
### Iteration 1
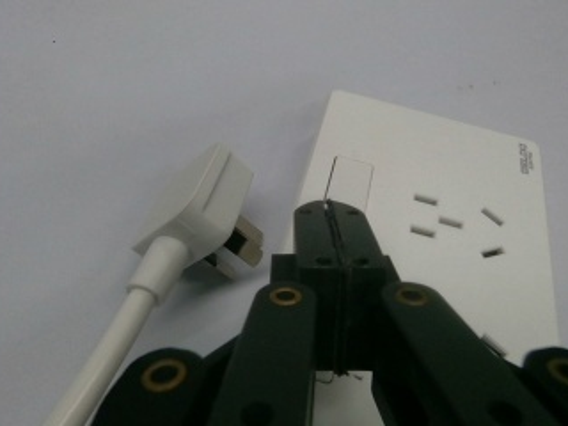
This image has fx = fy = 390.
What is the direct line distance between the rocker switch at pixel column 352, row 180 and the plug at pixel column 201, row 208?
5.3 cm
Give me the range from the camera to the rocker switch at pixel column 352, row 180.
13.1 cm
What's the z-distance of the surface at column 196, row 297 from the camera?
13.3 cm

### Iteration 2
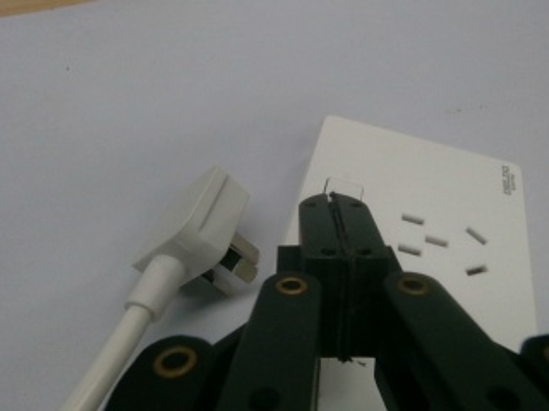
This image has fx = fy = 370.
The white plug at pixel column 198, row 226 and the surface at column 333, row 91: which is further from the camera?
The surface at column 333, row 91
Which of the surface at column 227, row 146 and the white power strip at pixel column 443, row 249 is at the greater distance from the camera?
The surface at column 227, row 146
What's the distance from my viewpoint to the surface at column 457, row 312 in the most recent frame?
6.3 cm
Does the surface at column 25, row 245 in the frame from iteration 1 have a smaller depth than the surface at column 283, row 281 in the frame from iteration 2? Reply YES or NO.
NO
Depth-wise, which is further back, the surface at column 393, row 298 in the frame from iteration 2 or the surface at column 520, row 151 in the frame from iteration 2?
The surface at column 520, row 151 in the frame from iteration 2
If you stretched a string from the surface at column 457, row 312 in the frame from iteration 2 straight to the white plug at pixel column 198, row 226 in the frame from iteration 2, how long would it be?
7.4 cm
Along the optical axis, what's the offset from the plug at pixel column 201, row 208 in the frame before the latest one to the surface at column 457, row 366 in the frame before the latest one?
-5.3 cm
